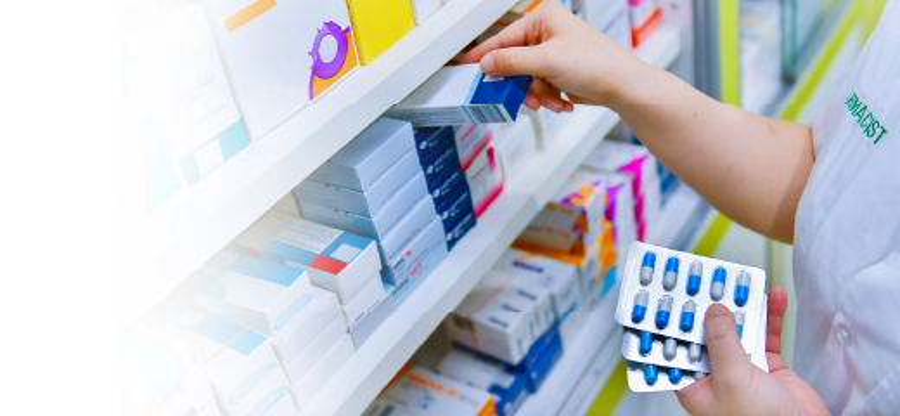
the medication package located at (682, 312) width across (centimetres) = 9.8
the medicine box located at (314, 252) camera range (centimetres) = 79.7
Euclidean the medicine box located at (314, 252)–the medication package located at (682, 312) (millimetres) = 285
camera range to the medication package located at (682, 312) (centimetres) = 72.0
